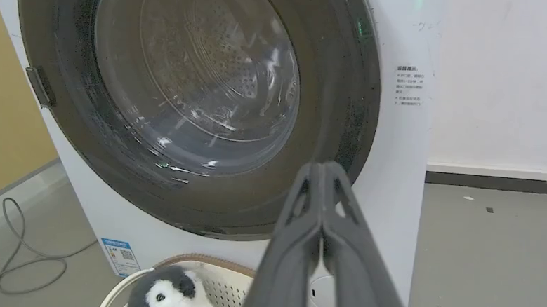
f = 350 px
What's the distance to the spot at pixel (372, 29) from the camera position? Give it in inches. Tell me briefly.

Roughly 13.1 inches.

How far is the spot at pixel (84, 141) from me, looking through this camera? Give it in inches. Answer in a sentence.

The camera is 22.1 inches from the spot at pixel (84, 141).

Where in the image do you see a door, and how far from the camera (in inches)?

(352, 114), 14.7 inches

